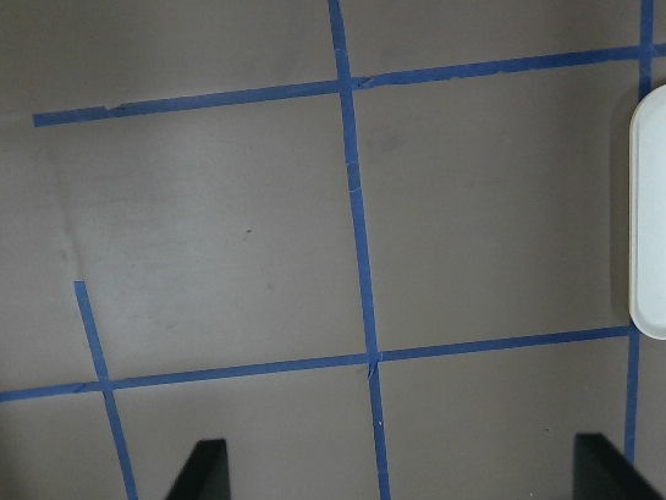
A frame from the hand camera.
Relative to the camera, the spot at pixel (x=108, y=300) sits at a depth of 50.5 cm.
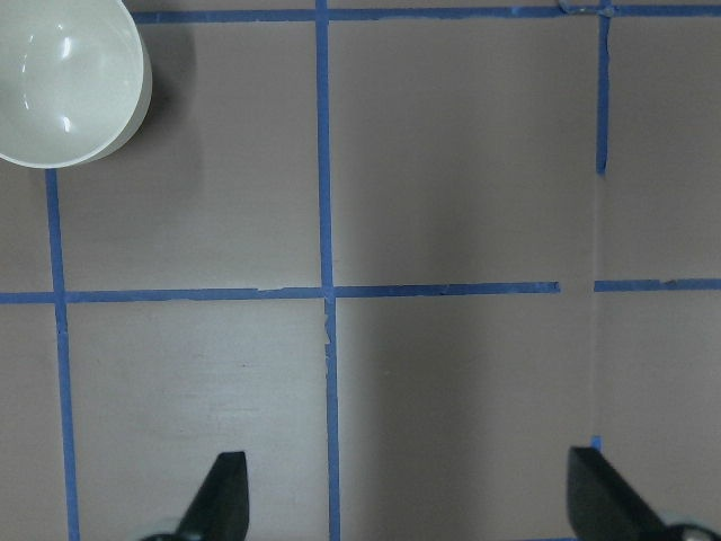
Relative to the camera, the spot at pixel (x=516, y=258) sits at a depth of 46.4 cm.
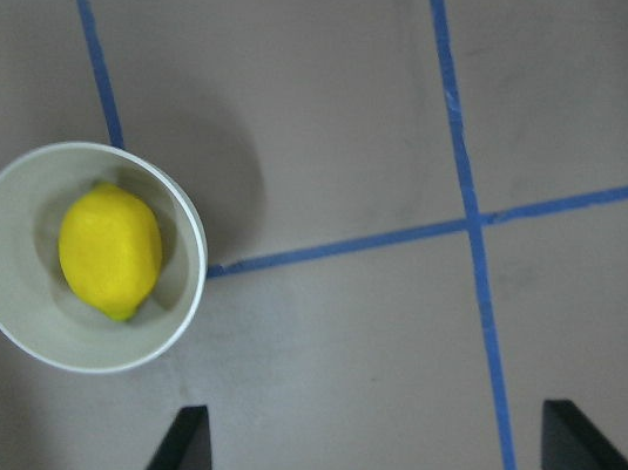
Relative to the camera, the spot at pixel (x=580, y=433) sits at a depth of 12.4 cm.
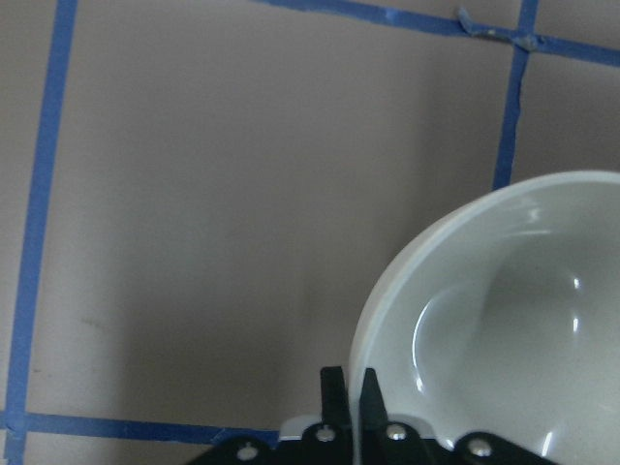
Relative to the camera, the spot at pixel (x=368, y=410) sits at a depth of 12.7 cm.
